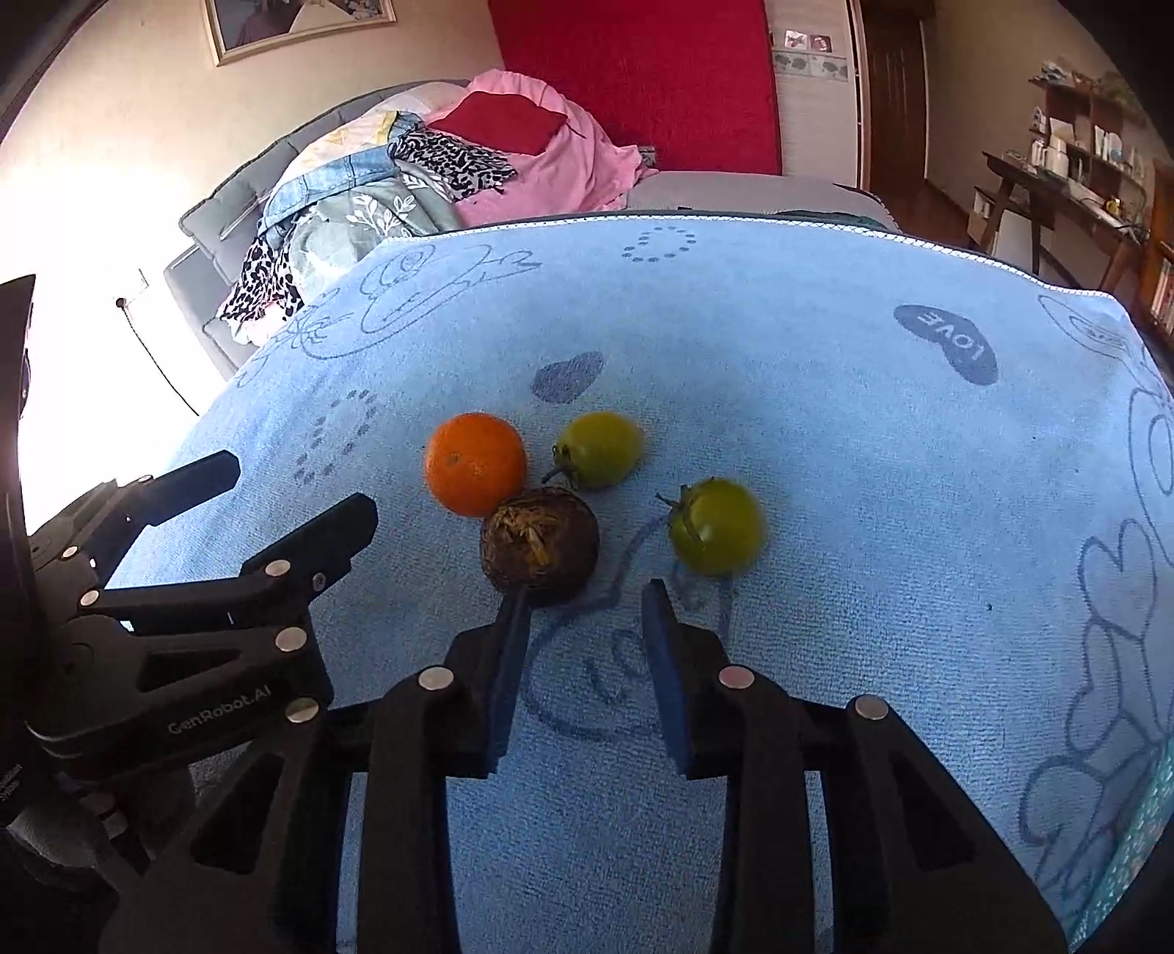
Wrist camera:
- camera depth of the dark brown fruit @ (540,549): 12.3 centimetres.
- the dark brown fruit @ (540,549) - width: 3.6 centimetres.
